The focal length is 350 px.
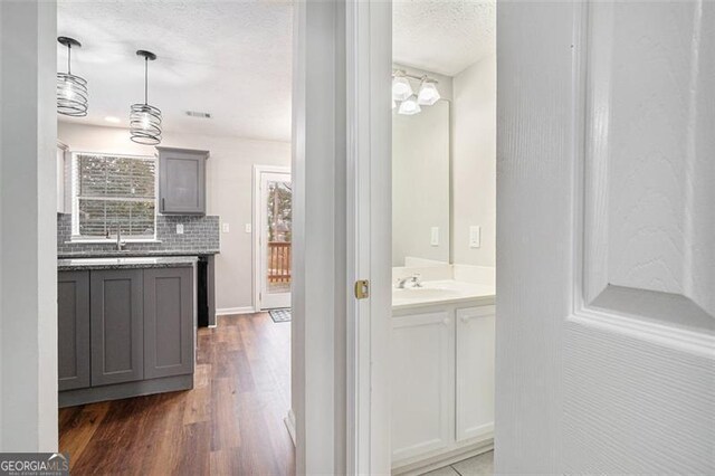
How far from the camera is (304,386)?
1286 millimetres

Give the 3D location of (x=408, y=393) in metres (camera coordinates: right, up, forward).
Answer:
(0.24, -0.72, 1.63)

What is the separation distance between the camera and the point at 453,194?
247 cm

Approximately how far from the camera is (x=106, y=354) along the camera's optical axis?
2438mm

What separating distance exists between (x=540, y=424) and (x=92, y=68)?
3965 millimetres

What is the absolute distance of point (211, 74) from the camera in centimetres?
311

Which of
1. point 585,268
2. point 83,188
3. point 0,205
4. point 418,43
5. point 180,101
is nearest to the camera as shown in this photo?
point 585,268

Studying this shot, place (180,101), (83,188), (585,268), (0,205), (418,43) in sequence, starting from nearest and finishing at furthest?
(585,268) < (0,205) < (418,43) < (180,101) < (83,188)

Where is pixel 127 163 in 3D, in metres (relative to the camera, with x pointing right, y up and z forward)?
(-3.09, 1.00, 4.71)

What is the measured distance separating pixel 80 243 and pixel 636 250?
551 centimetres

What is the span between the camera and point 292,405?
7.07 ft

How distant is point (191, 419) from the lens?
7.38 ft

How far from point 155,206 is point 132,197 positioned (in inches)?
12.6

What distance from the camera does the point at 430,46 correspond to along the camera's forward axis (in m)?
2.22

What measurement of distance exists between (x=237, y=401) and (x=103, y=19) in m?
2.73

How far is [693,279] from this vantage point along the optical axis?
270 millimetres

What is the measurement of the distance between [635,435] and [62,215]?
218 inches

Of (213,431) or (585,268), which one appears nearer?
(585,268)

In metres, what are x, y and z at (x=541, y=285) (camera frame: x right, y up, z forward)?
(0.21, -0.05, 0.39)

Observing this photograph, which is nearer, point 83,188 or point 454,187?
point 454,187

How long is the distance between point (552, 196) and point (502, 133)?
0.39 ft

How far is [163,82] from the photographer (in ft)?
10.8

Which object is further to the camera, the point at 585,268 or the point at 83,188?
the point at 83,188
